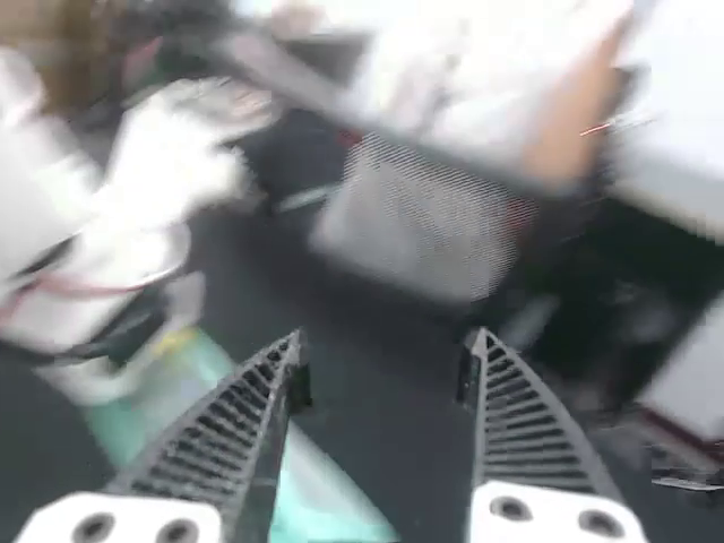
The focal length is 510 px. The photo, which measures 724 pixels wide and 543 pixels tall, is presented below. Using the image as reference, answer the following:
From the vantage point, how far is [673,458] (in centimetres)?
128.7

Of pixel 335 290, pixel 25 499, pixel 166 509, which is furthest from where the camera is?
pixel 335 290

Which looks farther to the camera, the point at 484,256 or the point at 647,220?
the point at 647,220

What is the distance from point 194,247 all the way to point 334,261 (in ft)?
0.52

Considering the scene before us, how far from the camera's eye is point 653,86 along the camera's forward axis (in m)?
1.23

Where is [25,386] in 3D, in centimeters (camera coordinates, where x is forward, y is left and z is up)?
(37.3, 23.8, -8.8)

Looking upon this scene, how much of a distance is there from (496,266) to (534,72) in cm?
23.4

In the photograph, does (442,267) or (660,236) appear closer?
(442,267)

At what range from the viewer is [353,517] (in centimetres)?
34.7

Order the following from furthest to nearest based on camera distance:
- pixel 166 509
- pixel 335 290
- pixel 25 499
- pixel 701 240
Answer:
pixel 701 240 > pixel 335 290 > pixel 25 499 > pixel 166 509

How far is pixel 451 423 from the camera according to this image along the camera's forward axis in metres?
0.44

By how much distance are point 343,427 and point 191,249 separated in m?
0.27

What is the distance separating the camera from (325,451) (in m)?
0.39

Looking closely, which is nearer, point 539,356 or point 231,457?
point 231,457

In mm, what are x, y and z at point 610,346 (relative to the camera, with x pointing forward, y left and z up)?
(1449, -717, -231)

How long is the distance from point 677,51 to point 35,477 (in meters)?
1.41

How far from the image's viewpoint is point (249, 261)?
56.2cm

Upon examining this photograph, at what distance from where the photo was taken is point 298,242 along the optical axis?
61.8cm

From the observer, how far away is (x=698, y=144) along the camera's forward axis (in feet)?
4.02

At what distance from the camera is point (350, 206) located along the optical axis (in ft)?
2.21

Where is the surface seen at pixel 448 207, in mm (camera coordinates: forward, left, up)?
(597, -109, 66)

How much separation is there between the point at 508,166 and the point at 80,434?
1.393 feet

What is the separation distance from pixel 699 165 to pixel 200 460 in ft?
4.79
